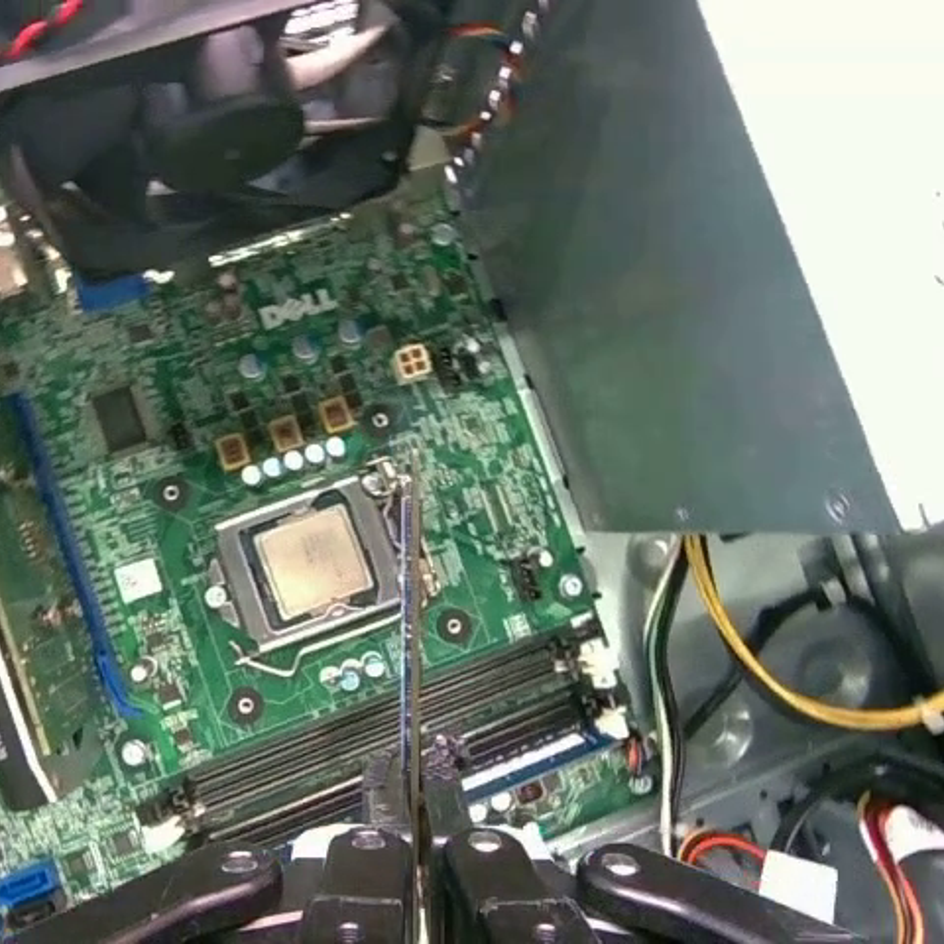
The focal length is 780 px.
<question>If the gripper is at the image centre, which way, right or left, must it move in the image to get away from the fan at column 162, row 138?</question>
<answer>Right.</answer>
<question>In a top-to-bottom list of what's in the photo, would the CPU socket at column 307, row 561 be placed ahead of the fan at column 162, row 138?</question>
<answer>No.</answer>
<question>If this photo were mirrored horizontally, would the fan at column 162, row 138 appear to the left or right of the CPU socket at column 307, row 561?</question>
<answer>Right.</answer>
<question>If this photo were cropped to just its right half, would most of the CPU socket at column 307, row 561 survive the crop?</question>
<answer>No.</answer>
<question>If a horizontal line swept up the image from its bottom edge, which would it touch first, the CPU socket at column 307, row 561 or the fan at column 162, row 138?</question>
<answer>The CPU socket.</answer>
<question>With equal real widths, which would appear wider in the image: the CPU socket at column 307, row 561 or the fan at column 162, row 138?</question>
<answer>The fan.</answer>
